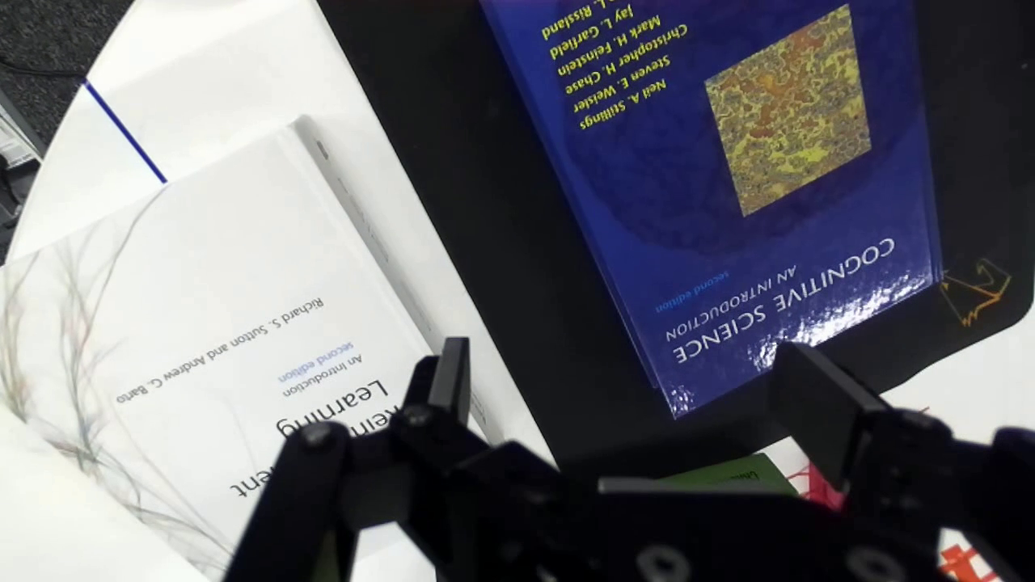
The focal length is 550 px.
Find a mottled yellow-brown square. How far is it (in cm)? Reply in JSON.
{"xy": [792, 114], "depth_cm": 26.8}
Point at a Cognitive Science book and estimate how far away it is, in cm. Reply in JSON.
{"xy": [687, 190], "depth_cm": 27.4}
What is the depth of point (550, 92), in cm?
24.3
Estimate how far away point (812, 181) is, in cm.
28.5
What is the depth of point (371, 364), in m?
0.288
